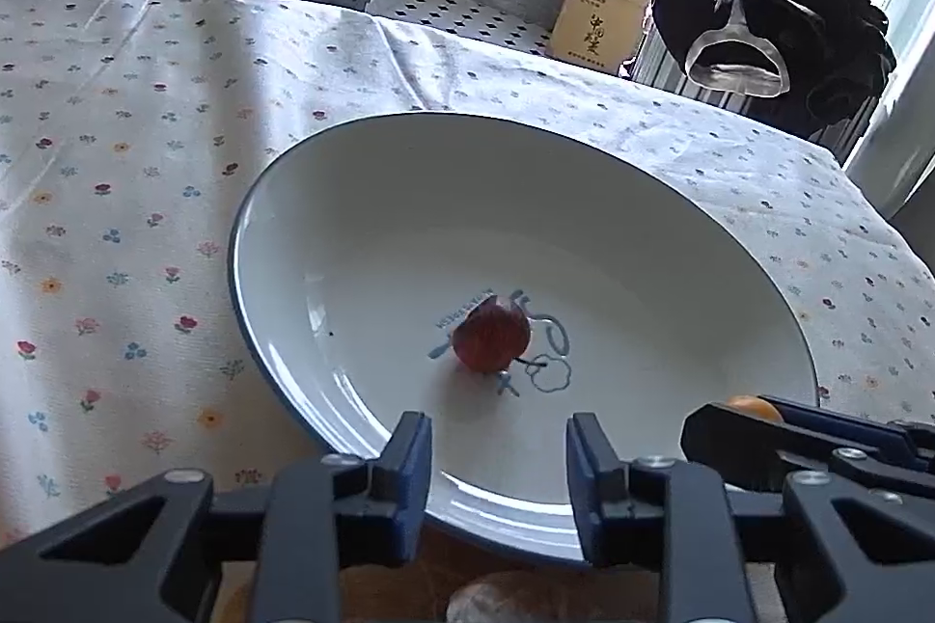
Camera directions only: what left/right, up/down and forward/back move takes the plate at column 374, row 231 to the red fruit at column 492, row 337? Answer in millimeters. 45 millimetres right, 36 millimetres down, 31 millimetres back
Please say whether the red fruit at column 492, row 337 is too wide for gripper fingers that open to 14 millimetres. Yep
